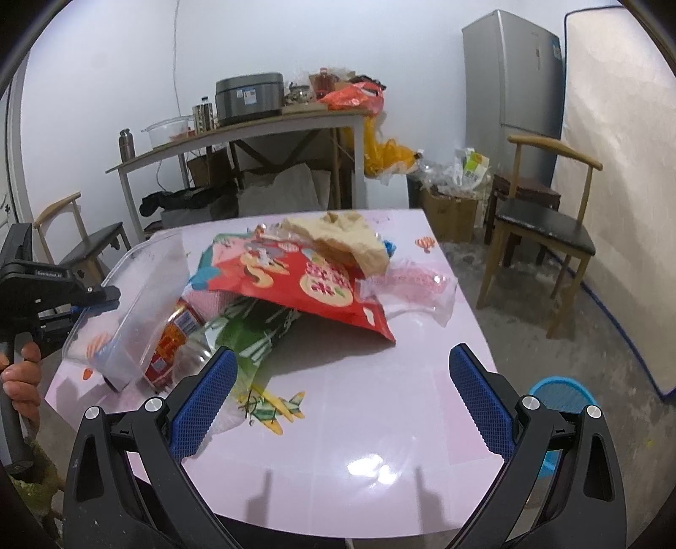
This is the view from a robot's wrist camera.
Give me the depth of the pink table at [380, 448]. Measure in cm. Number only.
16.8
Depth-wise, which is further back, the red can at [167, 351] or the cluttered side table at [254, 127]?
cluttered side table
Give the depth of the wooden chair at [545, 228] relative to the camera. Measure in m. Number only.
0.663
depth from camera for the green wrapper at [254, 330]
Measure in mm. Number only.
217
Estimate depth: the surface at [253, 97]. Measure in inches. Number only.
28.4
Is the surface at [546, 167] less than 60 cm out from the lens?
no
